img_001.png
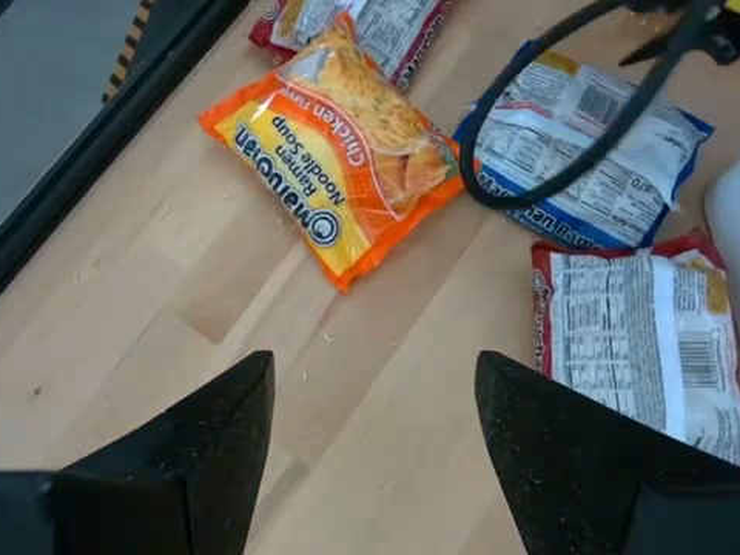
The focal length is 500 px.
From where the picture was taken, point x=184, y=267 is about 32.9 centimeters away.
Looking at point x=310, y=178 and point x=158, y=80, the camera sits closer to point x=310, y=178.
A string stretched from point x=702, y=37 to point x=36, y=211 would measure 41.8 centimeters.
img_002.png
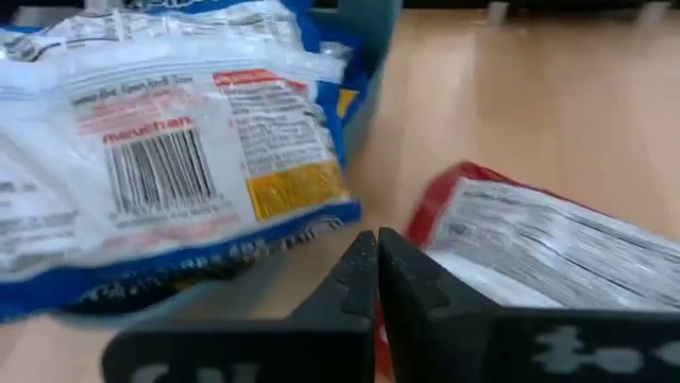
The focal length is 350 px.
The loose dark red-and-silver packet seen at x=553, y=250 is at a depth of 14.6 centimeters.
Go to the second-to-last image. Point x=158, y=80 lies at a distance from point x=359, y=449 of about 29.2 centimeters.
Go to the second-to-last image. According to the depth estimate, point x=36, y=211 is 32.4 centimeters from the camera.
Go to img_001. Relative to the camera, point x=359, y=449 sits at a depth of 30.5 centimeters.
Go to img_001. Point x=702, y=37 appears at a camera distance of 28.2 centimeters.
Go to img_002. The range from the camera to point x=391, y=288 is 7.8 centimeters.
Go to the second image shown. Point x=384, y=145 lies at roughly 23.3 centimeters from the camera.
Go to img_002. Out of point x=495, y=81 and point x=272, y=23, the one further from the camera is point x=495, y=81.
